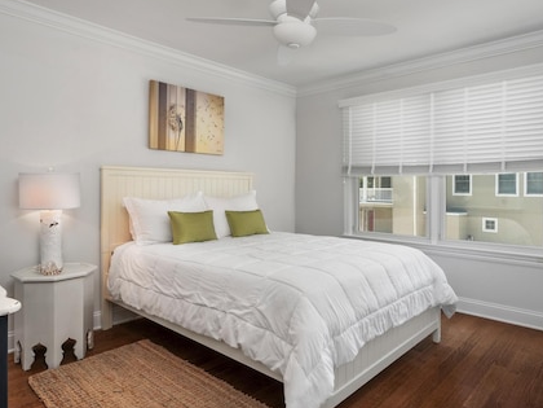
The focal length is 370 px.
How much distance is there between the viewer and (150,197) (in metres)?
3.66

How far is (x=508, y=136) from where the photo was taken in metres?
3.33

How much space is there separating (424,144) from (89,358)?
11.8 ft

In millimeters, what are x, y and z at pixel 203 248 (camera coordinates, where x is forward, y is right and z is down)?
(3031, -538, 348)

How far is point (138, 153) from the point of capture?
3.65 meters

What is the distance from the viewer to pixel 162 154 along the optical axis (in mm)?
3835

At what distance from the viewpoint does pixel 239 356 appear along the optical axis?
7.18 feet

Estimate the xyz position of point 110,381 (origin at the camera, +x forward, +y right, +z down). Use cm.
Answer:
(243, -100, 110)

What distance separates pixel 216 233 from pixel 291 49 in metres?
1.95

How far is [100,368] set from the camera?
8.55 feet

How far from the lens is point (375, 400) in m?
2.19

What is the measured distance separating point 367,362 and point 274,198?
9.76 ft

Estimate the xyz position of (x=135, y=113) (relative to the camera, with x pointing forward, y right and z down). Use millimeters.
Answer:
(3589, -1296, -869)

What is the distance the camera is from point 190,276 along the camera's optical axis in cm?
251

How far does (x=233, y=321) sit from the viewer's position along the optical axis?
7.15 feet

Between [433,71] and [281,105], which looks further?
[281,105]

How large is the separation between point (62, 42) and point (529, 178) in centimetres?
424

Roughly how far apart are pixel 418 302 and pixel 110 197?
106 inches

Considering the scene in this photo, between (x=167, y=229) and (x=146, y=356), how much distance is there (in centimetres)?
105

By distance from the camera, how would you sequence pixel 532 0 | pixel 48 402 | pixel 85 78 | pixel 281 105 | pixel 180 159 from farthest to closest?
pixel 281 105
pixel 180 159
pixel 85 78
pixel 532 0
pixel 48 402

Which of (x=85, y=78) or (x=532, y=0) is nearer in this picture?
(x=532, y=0)

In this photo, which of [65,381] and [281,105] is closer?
[65,381]

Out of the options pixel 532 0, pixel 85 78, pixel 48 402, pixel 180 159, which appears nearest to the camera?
pixel 48 402
